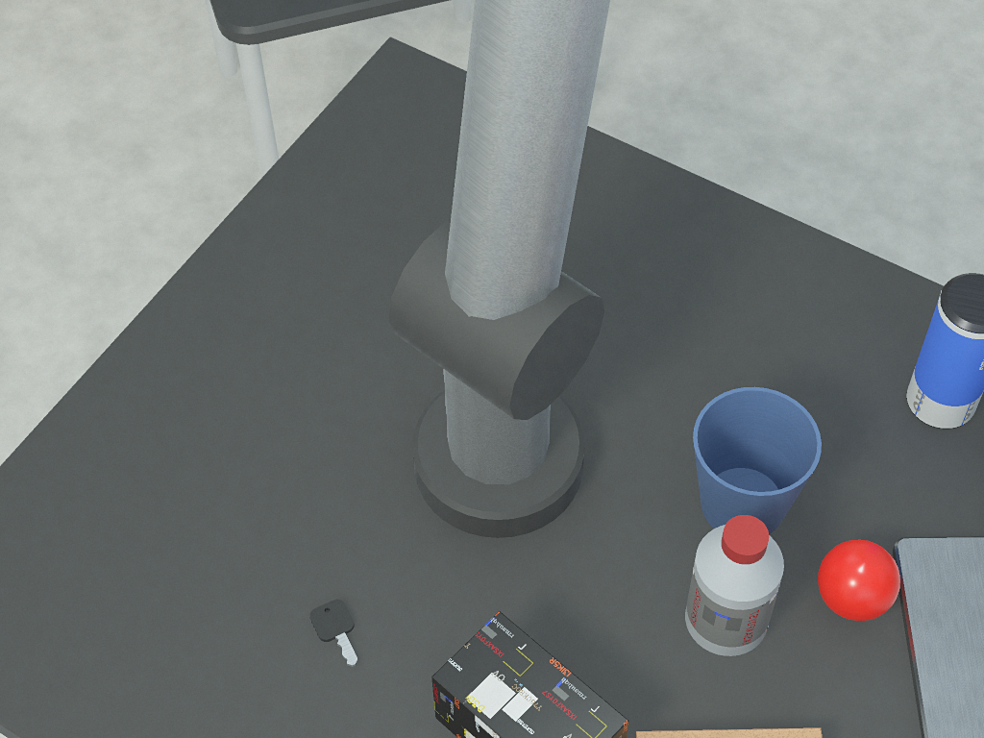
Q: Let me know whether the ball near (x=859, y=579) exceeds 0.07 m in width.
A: no
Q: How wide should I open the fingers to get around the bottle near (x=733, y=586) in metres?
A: about 0.06 m
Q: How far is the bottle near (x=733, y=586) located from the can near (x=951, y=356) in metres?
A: about 0.25 m
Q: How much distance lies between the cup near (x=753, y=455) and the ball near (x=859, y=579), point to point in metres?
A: about 0.14 m
